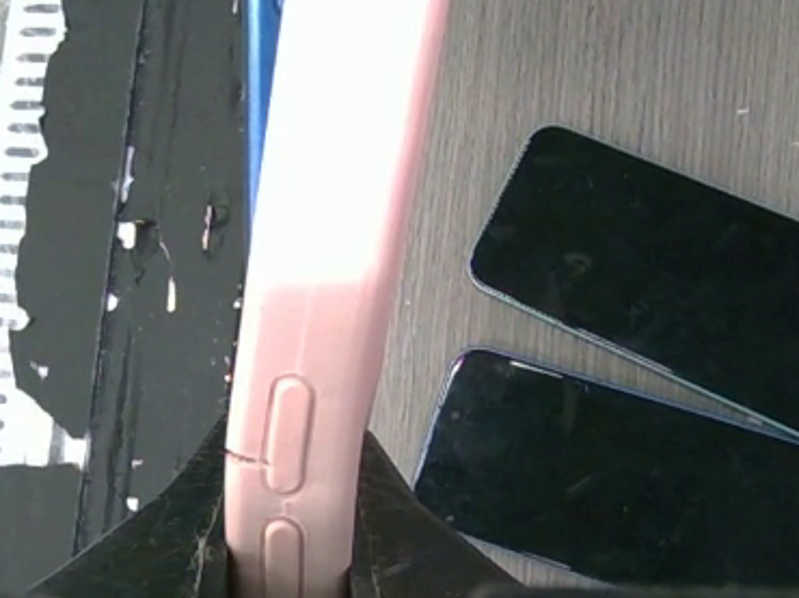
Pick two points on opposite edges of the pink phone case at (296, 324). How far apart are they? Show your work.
Physical size ≈ 1.3 cm
Endpoints: (242, 317), (386, 338)
Size in the image = √((386 − 242)² + (338 − 317)²) = 146 px
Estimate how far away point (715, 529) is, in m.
0.33
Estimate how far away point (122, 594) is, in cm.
8.0
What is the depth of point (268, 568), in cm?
8.9
